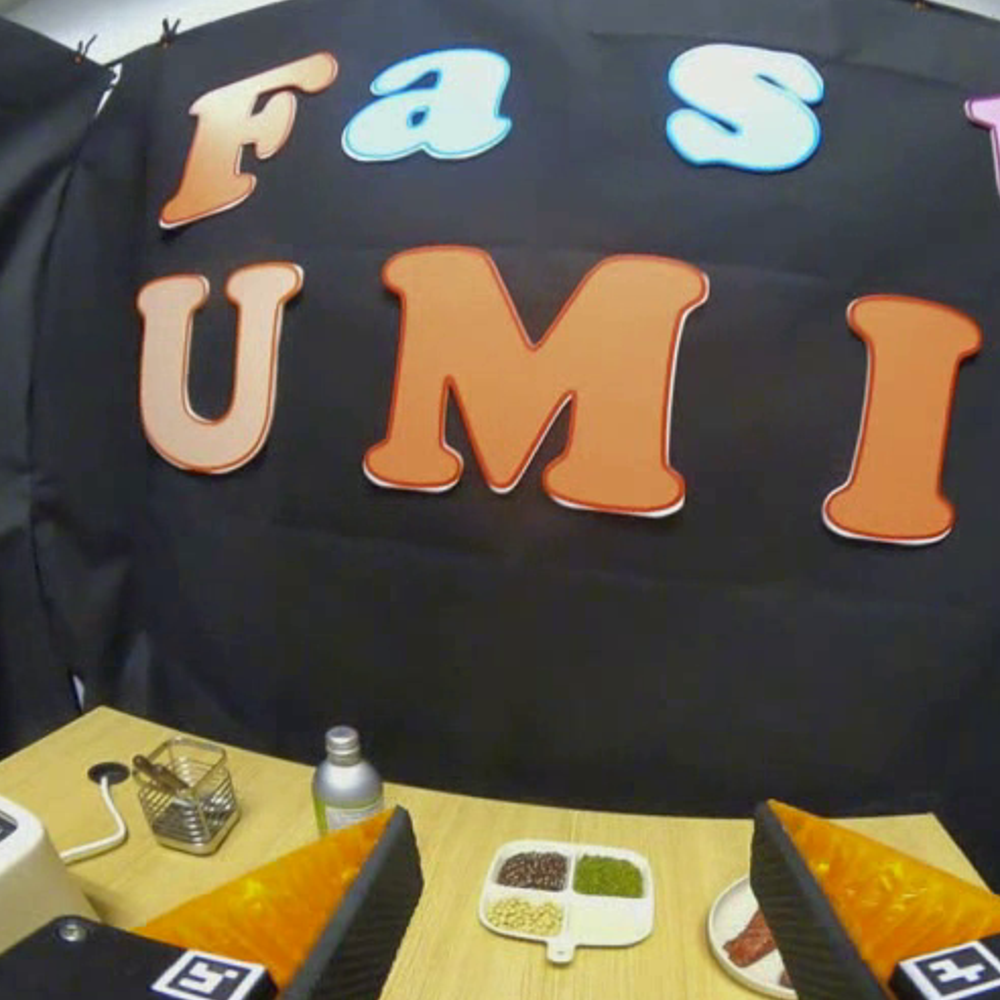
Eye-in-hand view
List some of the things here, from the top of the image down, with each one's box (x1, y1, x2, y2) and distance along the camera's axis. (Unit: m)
blue letter: [667, 45, 823, 173]; 0.608 m
blue letter: [341, 49, 510, 163]; 0.648 m
orange letter: [159, 53, 337, 230]; 0.681 m
orange letter: [364, 246, 709, 516]; 0.671 m
orange letter: [136, 262, 303, 476]; 0.759 m
orange letter: [823, 295, 982, 545]; 0.639 m
silver bottle: [313, 726, 384, 835]; 0.481 m
metal wire basket: [138, 736, 240, 856]; 0.516 m
white divided tray: [478, 839, 654, 963]; 0.499 m

